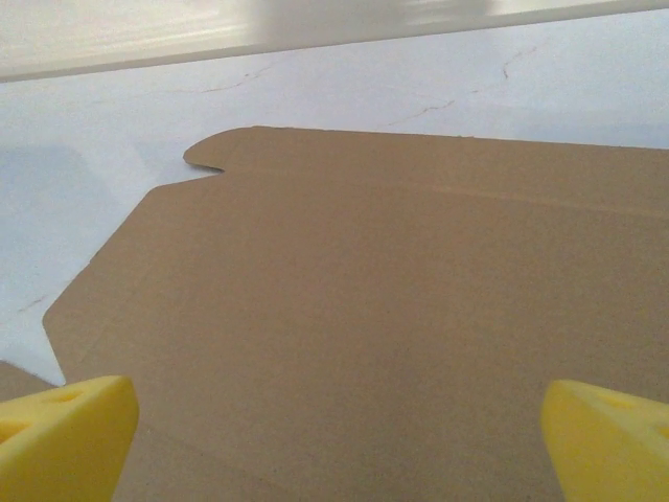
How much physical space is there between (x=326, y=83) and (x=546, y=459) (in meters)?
0.310

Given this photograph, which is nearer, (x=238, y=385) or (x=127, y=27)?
(x=238, y=385)

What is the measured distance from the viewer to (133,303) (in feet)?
0.763

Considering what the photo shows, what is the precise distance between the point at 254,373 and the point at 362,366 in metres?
0.050

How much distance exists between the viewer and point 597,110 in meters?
0.253

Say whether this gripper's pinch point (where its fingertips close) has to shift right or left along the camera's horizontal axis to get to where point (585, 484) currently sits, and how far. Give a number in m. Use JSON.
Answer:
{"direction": "right", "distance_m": 0.048}

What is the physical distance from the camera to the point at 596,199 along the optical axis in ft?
0.685

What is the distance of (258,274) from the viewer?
0.741 feet

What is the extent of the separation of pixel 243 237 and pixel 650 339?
204 millimetres

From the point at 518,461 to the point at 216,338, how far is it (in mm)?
141

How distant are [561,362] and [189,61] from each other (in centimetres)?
46.1

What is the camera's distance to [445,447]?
5.92 inches

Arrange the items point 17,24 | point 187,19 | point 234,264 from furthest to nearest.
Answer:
point 17,24 → point 187,19 → point 234,264

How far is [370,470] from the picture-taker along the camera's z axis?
0.495ft

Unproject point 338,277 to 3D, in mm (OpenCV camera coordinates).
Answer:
(3, 14, 213)

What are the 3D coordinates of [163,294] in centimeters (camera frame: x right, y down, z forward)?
(-9.6, 2.5, 23.2)

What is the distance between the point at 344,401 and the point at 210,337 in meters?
0.077

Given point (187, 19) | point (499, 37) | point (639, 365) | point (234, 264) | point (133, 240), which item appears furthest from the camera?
point (187, 19)

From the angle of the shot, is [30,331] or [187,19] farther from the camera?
[187,19]

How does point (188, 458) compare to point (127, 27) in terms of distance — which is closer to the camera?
point (188, 458)

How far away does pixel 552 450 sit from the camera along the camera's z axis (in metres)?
0.090

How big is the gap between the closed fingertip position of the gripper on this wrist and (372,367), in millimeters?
86

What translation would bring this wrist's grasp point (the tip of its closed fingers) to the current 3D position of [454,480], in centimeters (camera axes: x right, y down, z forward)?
(4.1, 4.7, 4.9)

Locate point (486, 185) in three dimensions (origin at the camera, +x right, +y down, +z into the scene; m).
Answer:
(0.087, -0.037, 0.232)

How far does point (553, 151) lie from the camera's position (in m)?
0.238

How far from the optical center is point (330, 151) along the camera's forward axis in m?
0.286

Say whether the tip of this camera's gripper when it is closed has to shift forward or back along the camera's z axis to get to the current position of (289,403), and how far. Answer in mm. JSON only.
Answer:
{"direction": "forward", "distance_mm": 81}
